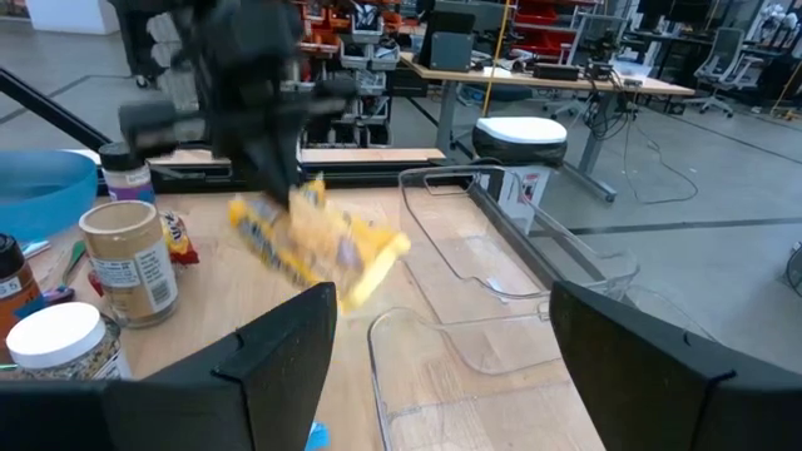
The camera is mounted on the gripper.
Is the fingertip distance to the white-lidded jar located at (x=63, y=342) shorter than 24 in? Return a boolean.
true
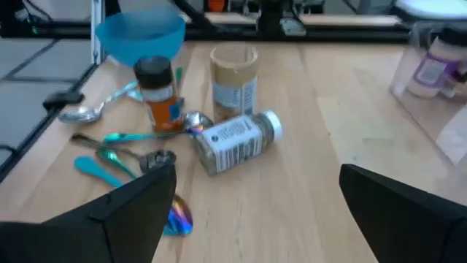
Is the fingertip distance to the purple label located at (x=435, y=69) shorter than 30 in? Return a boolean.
true
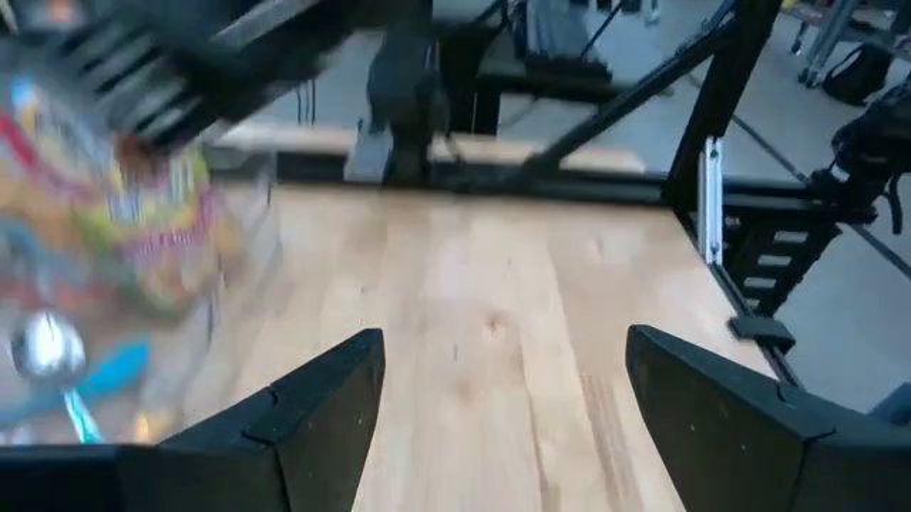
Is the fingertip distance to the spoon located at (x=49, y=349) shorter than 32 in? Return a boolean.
true
